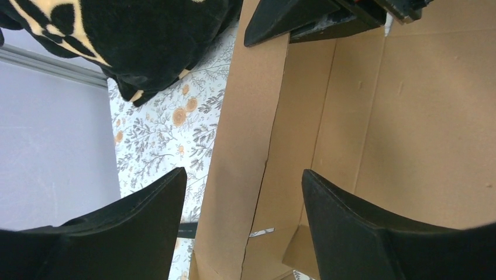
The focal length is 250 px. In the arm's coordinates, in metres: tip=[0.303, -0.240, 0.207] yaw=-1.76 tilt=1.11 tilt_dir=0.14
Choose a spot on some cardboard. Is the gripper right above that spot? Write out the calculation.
Cardboard: pixel (367, 108)
Going straight down, the gripper lands at: (256, 174)
Error right in the image ≈ 0.042 m
Error up in the image ≈ 0.081 m
Image right, in the arm's axes = (cos(yaw), sin(yaw)) = (cos(-1.76), sin(-1.76)) = (-0.188, -0.982)
Image up, in the arm's axes = (-sin(yaw), cos(yaw)) = (0.982, -0.188)
Move = error right × image right + error up × image up = 0.042 × (-0.188, -0.982) + 0.081 × (0.982, -0.188) = (0.072, -0.056) m
Goal = tip + move = (0.303, -0.240) + (0.072, -0.056) = (0.375, -0.296) m
Length of the move = √(0.072² + (-0.056)²) = 0.091 m
Lined up (within 0.02 m)? 0.091 ≥ 0.02, so no
